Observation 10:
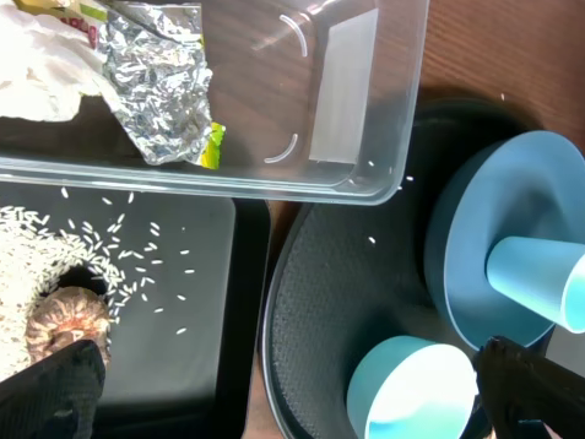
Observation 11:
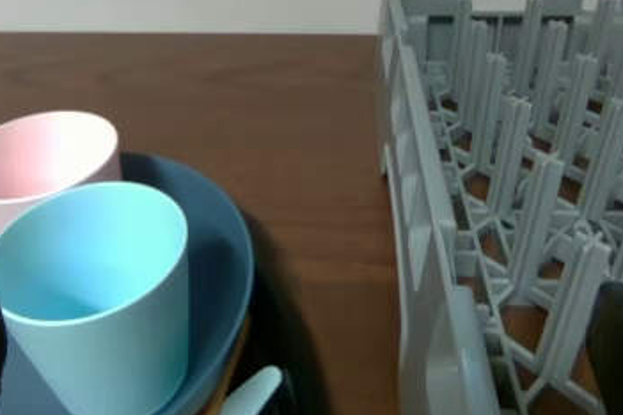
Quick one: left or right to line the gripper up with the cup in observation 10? right
